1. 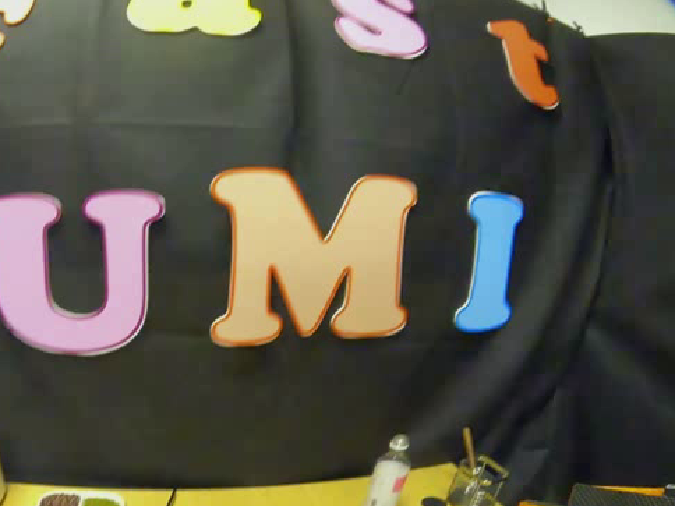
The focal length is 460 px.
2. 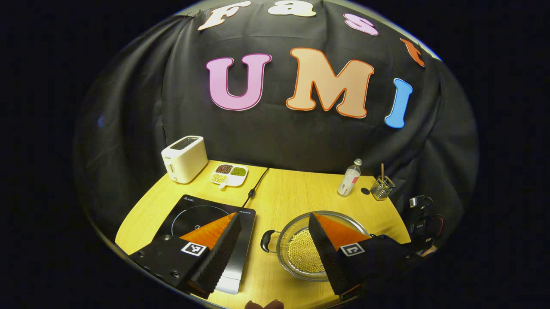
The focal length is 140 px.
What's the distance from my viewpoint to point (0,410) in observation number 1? Roughly 55.7 cm.
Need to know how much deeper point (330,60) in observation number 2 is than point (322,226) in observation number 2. About 24.5 cm.
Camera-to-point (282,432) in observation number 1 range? I'd estimate 72.3 cm.
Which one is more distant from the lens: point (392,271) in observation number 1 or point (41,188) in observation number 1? Looks like point (392,271) in observation number 1.
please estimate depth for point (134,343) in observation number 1 The depth is 62.8 cm.
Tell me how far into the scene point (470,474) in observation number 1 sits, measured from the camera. Roughly 70.5 cm from the viewpoint.
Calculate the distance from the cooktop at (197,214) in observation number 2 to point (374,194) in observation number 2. Just about 70.4 cm.
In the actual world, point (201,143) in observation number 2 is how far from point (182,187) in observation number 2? Estimated: 24.3 cm.
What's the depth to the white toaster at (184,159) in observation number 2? Maybe 45.0 cm.
